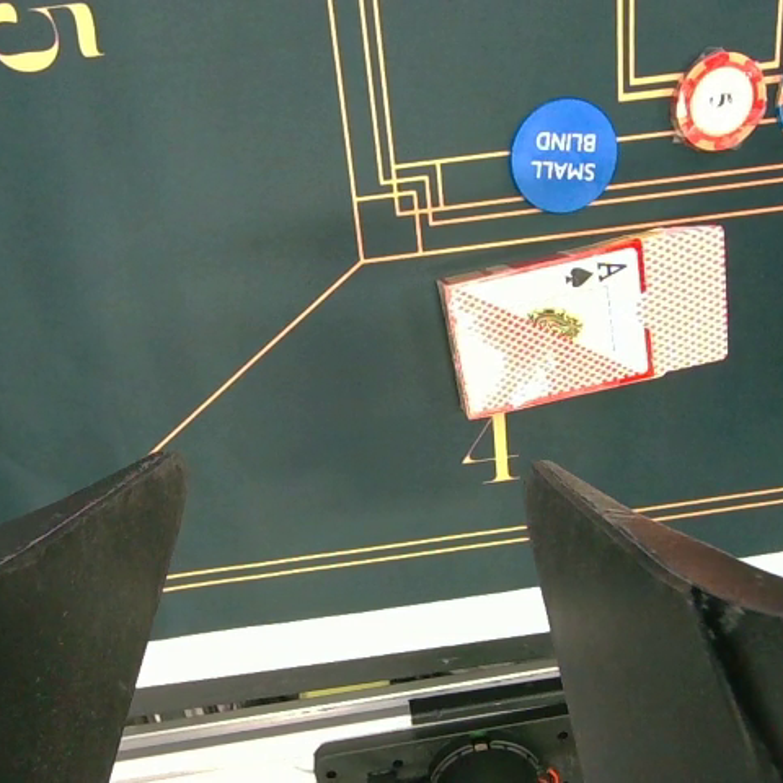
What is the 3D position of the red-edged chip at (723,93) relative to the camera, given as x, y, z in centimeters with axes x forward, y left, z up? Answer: (27.9, -15.4, 13.4)
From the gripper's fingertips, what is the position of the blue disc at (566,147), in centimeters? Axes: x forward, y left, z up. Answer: (13.6, -9.2, 13.0)
